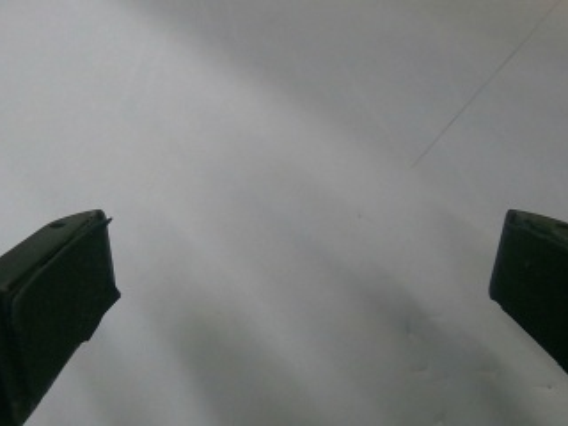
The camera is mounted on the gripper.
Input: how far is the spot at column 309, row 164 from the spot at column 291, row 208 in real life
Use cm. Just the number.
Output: 2.0
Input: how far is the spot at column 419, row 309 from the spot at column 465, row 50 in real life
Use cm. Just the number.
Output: 11.6
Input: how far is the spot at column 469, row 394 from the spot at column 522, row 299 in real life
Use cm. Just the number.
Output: 3.7
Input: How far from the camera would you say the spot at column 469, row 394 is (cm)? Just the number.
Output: 10.5
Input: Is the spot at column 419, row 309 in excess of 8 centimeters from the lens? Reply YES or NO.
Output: YES
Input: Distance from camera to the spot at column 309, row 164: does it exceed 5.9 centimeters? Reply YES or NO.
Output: YES
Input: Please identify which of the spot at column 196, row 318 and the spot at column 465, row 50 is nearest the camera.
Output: spot at column 196, row 318
